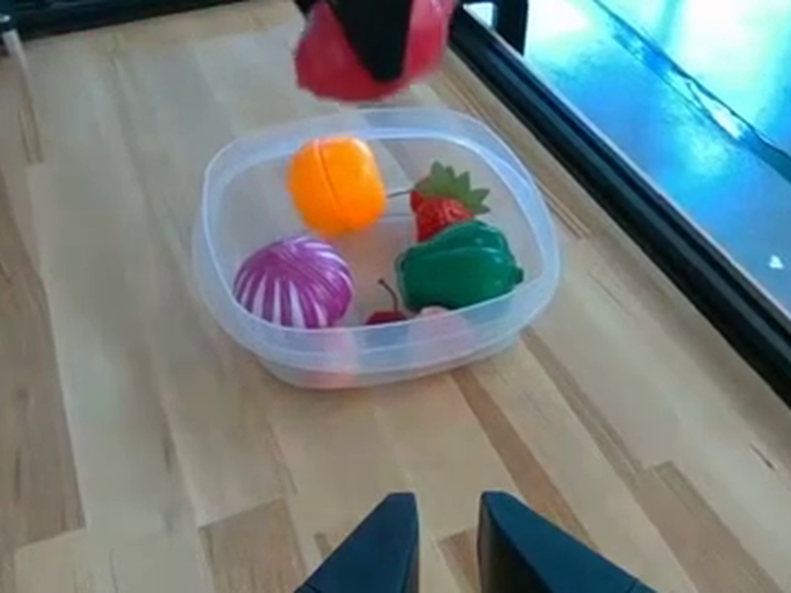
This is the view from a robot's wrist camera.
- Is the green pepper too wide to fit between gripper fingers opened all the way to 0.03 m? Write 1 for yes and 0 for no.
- 1
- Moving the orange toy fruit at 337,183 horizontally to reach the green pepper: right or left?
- Right
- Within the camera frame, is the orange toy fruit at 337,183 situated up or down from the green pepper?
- Up
